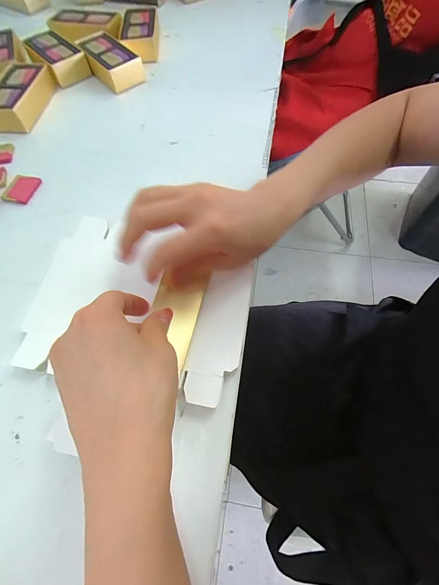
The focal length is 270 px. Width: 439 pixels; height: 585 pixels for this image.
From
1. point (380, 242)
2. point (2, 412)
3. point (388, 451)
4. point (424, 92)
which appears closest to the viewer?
point (2, 412)

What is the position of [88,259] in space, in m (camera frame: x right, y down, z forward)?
(-0.127, -0.032, 0.263)

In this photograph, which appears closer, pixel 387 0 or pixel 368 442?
pixel 368 442

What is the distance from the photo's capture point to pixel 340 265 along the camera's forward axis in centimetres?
110.1

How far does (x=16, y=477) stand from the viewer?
0.201 meters

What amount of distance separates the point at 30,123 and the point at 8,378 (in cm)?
34.8

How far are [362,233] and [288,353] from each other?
989mm

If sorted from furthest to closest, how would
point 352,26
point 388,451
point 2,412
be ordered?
point 352,26, point 388,451, point 2,412

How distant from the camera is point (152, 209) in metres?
0.198

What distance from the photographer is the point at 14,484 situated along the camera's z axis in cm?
20.0

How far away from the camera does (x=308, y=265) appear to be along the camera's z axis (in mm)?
1097

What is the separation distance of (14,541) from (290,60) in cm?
107.4

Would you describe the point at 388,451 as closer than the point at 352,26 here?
Yes

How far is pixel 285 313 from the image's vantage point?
16.17 inches

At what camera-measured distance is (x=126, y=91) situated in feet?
1.357

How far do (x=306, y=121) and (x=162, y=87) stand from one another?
40.9 centimetres

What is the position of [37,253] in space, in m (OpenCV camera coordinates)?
(-0.193, -0.041, 0.289)

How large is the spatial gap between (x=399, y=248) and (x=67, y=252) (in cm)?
122.4

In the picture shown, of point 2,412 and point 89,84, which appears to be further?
point 89,84

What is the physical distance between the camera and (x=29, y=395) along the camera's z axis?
0.740 ft

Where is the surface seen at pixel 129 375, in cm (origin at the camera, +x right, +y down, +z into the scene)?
(-4.4, 4.1, 13.4)

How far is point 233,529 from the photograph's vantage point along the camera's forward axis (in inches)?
29.31

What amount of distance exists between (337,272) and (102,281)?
101.8cm
